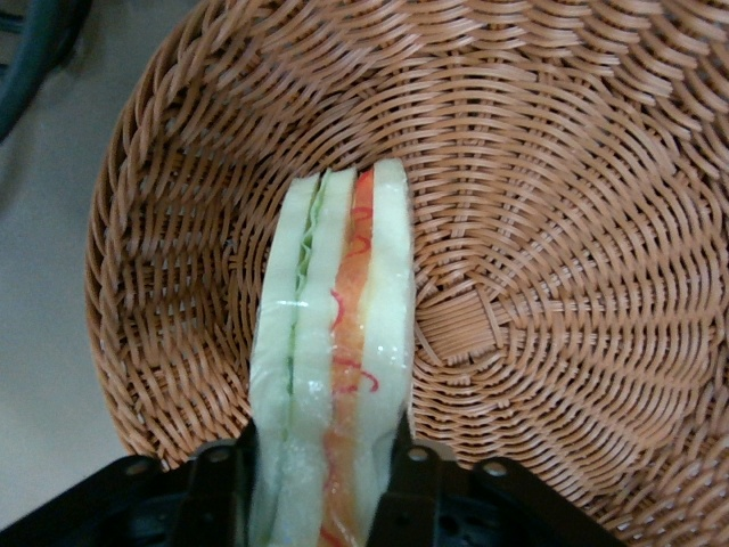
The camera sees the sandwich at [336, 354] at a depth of 0.132 m.
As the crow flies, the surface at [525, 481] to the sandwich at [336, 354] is 0.060 m.
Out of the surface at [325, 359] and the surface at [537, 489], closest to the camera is the surface at [537, 489].
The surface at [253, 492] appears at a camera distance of 0.123 m.
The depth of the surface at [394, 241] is 0.148 m.
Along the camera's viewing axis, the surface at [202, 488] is 0.103 m out.
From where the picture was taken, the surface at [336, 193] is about 0.161 m away.
